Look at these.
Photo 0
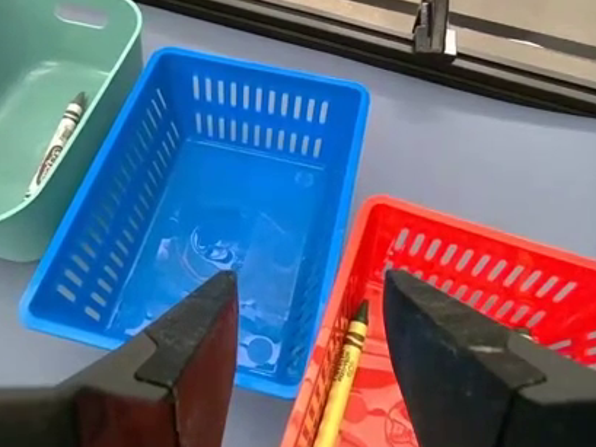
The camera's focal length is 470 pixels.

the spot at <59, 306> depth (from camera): 19 centimetres
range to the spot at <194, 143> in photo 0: 28 centimetres
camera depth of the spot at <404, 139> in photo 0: 29 centimetres
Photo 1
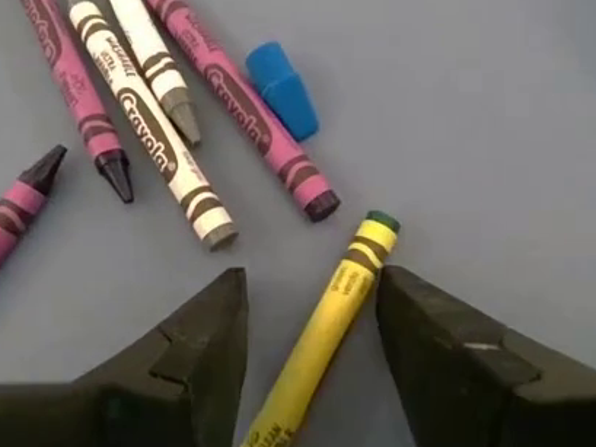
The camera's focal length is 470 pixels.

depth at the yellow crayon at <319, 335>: 10 centimetres
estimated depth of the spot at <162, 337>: 7 centimetres
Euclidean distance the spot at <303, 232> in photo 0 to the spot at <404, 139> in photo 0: 9 centimetres
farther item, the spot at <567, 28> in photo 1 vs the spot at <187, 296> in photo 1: the spot at <567, 28> in photo 1
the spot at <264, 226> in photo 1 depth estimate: 11 centimetres
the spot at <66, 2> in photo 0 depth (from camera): 26 centimetres
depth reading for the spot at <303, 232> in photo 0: 25 centimetres
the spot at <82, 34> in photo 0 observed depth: 28 centimetres
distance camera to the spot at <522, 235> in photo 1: 11 centimetres
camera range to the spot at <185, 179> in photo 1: 11 centimetres
